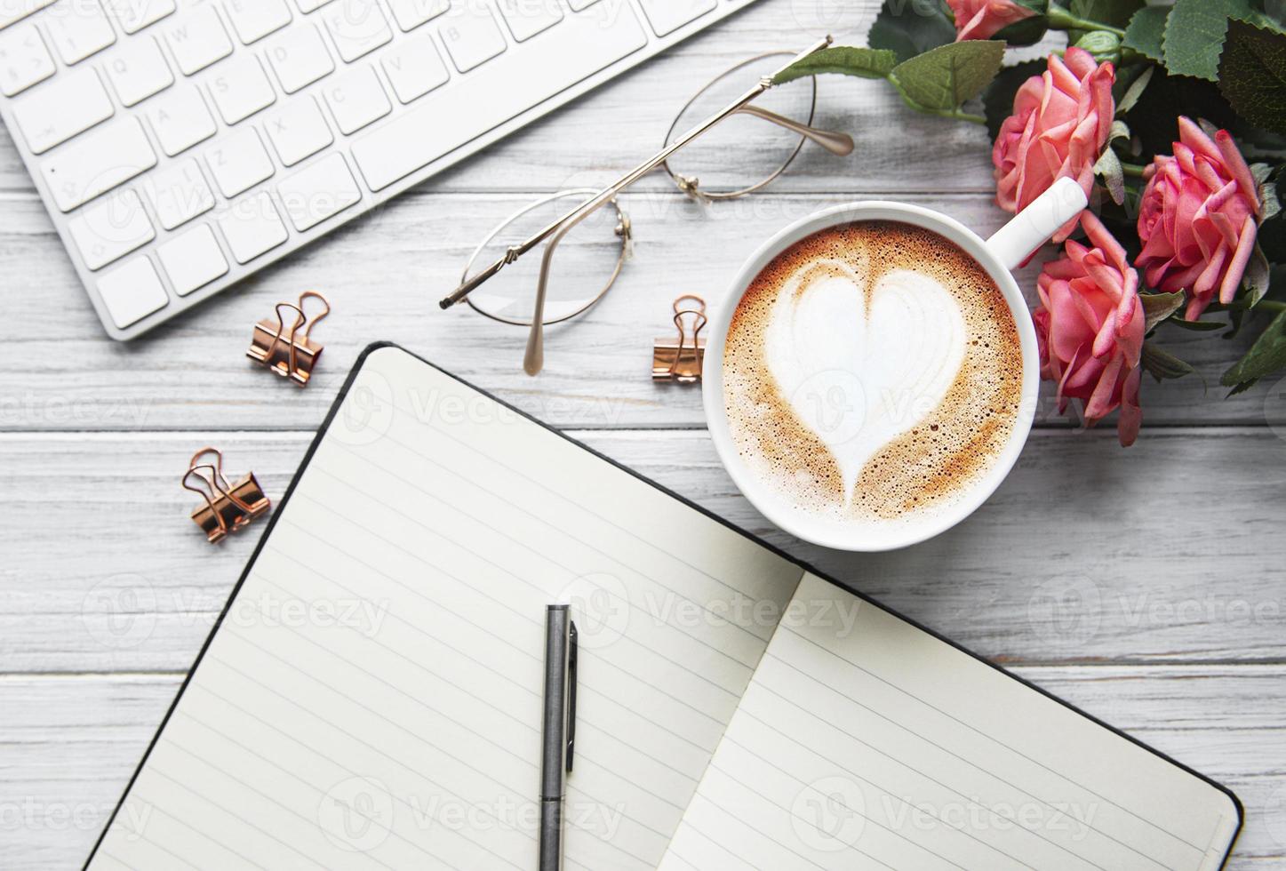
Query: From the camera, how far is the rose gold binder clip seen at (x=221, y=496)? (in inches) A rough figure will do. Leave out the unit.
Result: 13
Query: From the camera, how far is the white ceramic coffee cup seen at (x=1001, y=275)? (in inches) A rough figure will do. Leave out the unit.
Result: 11
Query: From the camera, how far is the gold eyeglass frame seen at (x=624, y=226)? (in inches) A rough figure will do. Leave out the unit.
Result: 13
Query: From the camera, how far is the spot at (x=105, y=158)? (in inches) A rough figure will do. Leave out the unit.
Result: 12
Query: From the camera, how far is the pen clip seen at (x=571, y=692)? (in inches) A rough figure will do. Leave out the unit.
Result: 12
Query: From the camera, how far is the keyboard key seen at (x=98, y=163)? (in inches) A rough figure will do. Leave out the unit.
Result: 12
